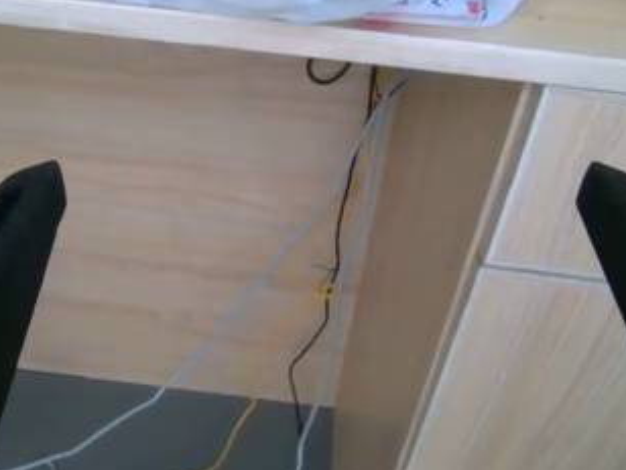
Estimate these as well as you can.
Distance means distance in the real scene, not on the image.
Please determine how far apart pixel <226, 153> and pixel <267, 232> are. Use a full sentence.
The actual distance between pixel <226, 153> and pixel <267, 232> is close to 151 millimetres.
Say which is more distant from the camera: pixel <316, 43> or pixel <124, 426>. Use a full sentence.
Between pixel <124, 426> and pixel <316, 43>, the one that lies farther from the camera is pixel <124, 426>.
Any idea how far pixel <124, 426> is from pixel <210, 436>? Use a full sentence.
The real-world distance between pixel <124, 426> and pixel <210, 436> is approximately 158 millimetres.
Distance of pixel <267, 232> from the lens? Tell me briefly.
The distance between the lens and pixel <267, 232> is 1033 millimetres.
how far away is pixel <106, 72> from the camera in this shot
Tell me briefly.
The range from the camera to pixel <106, 72> is 885 millimetres.
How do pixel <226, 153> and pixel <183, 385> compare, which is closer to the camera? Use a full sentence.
Out of pixel <226, 153> and pixel <183, 385>, closest to the camera is pixel <226, 153>.
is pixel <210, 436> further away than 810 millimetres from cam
yes
